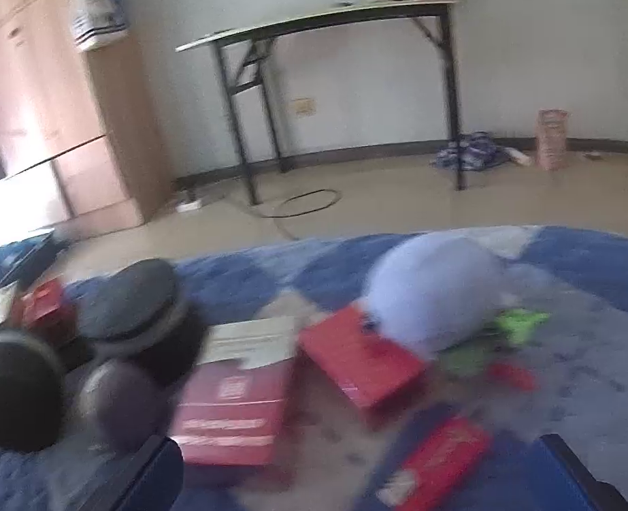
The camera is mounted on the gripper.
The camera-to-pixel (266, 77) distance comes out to 1.9 m.
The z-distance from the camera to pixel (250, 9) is 1.7 m.
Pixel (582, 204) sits 1.4 m from the camera.
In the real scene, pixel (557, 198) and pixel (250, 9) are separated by 1.5 m, point to point.
